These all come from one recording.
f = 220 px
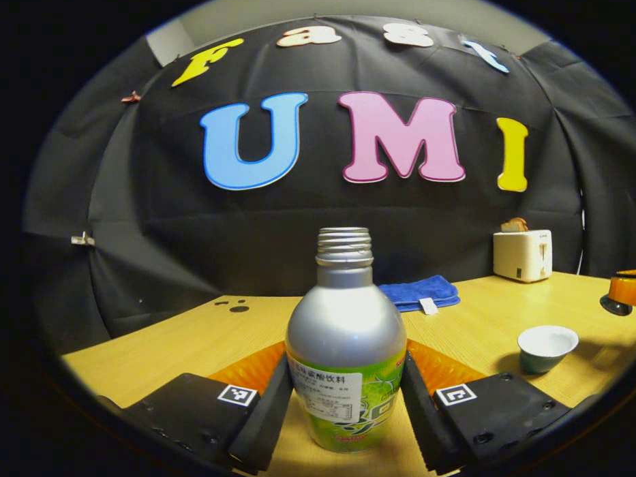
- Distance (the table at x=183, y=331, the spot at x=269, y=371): 393 millimeters
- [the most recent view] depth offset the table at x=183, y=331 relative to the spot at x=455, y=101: -71 millimeters
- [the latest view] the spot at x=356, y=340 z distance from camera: 72 millimeters
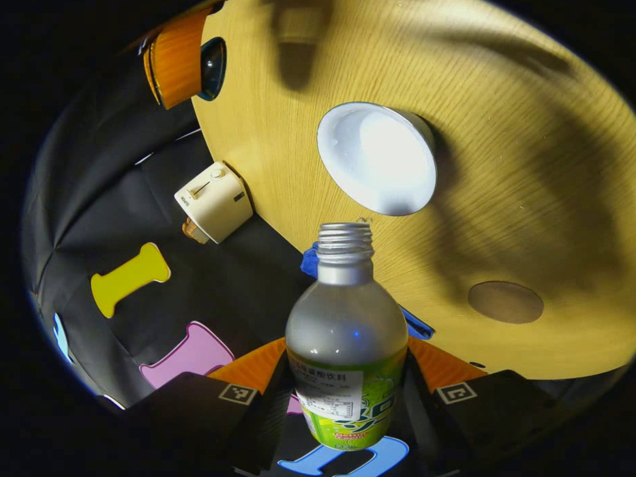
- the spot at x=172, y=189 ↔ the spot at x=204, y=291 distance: 361 millimeters
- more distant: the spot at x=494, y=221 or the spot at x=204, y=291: the spot at x=204, y=291
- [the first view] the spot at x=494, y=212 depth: 479 millimeters
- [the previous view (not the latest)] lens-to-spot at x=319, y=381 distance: 73 millimeters
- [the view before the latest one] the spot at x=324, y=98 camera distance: 457 millimeters
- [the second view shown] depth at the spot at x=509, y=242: 113 millimeters
